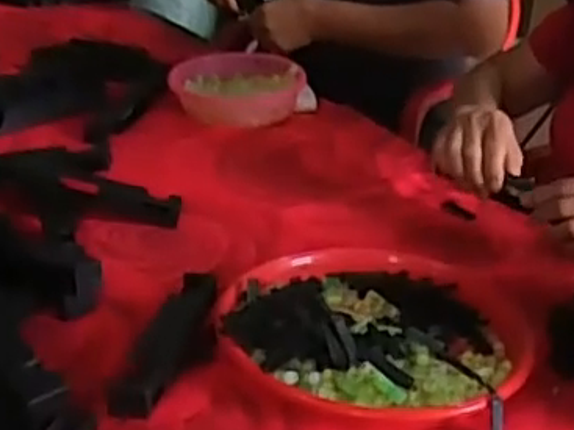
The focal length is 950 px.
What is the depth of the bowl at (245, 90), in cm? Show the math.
Edges: (168, 84), (306, 84)
Real size ≈ 18.1 cm
Size in pixels = 306 − 168 = 138 px
Distance = focal length × real size / size in pixels = 950 × 18.1 / 138 = 124.6 cm
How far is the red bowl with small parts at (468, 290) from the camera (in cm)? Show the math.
Edges: (219, 340), (537, 352)
Real size ≈ 26.1 cm
Size in pixels = √((537 − 219)² + (352 − 340)²) = 318 px
Distance = focal length × real size / size in pixels = 950 × 26.1 / 318 = 78.0 cm
